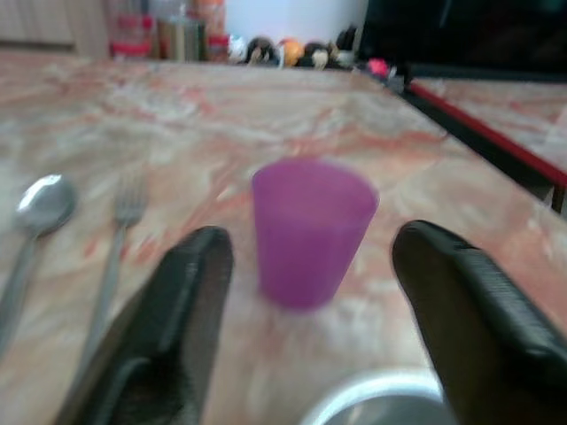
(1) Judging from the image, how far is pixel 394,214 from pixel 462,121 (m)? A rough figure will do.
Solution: 0.45 m
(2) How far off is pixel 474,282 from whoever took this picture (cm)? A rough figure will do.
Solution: 7 cm
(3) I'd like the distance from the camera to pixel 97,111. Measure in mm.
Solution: 482 mm
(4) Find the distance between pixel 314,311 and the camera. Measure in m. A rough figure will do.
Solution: 0.23 m
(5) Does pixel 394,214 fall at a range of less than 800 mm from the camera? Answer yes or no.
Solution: Yes
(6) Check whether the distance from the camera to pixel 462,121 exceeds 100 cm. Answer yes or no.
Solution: No
